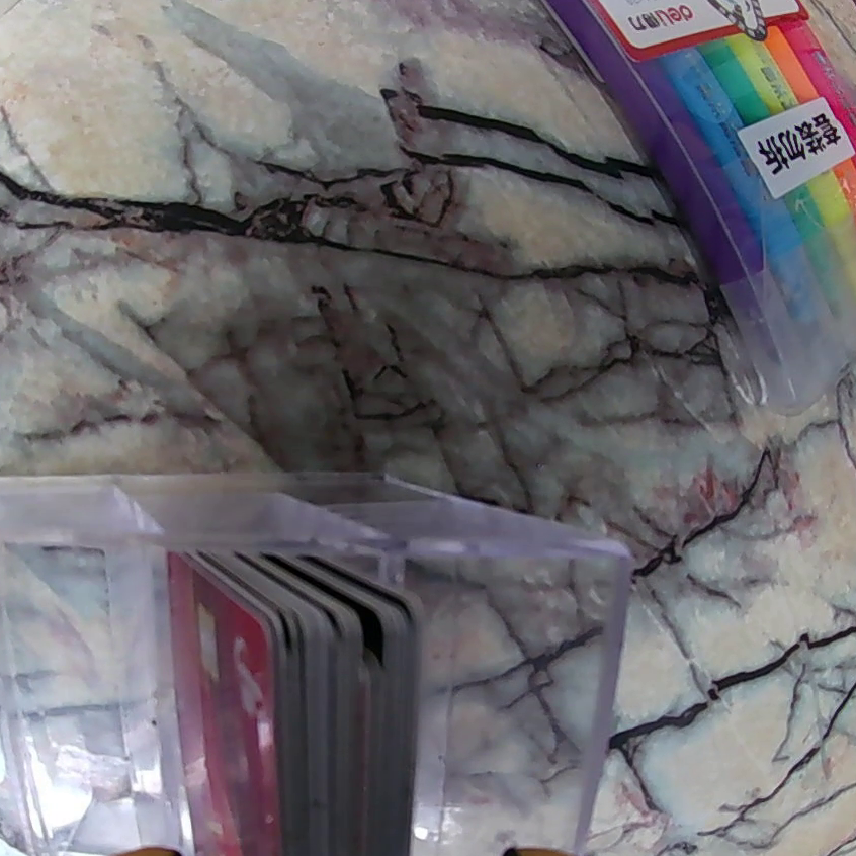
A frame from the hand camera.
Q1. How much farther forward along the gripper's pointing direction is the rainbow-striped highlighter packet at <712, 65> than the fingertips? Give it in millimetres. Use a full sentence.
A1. In the gripper's forward direction, the gap from the tips to the rainbow-striped highlighter packet at <712, 65> measures 107 millimetres.

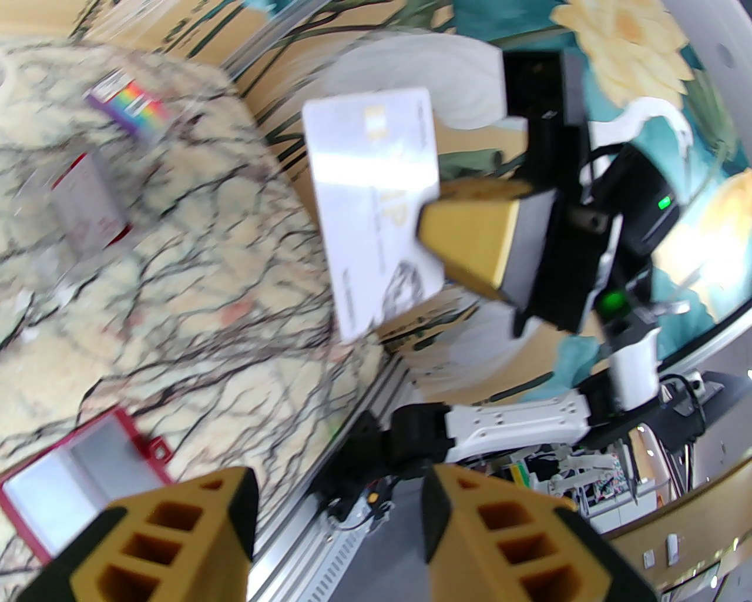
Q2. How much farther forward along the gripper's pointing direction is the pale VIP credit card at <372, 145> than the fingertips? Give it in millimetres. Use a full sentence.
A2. In the gripper's forward direction, the gap from the tips to the pale VIP credit card at <372, 145> measures 70 millimetres.

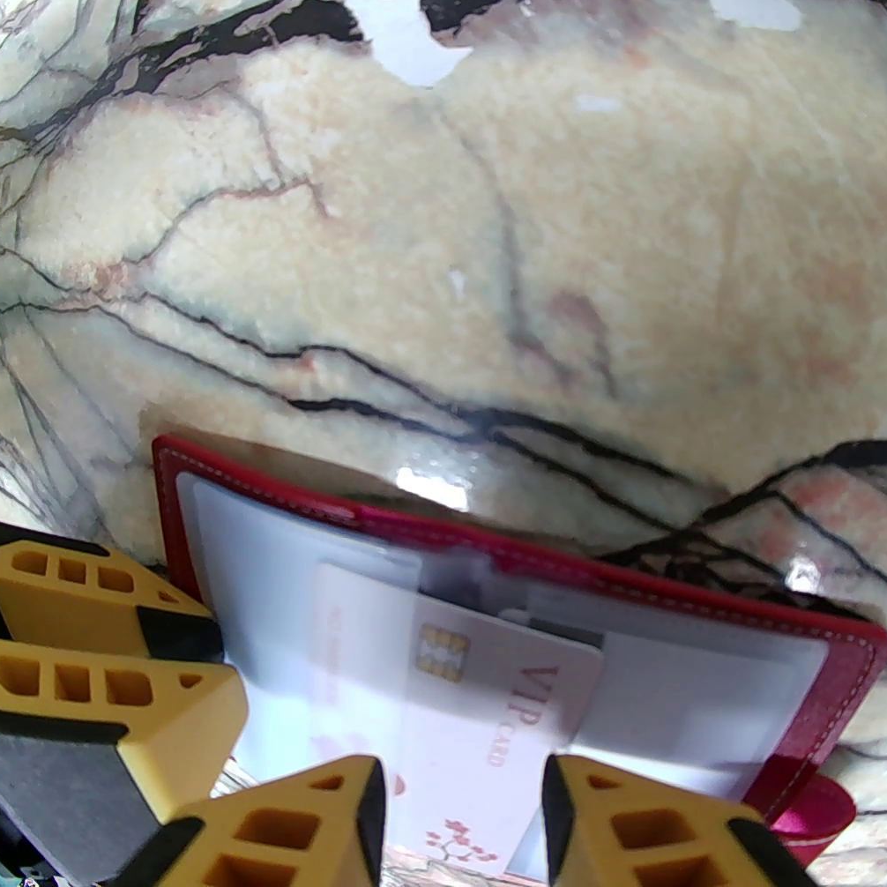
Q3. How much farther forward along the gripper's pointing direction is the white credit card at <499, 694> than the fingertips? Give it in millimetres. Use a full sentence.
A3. In the gripper's forward direction, the gap from the tips to the white credit card at <499, 694> measures 11 millimetres.

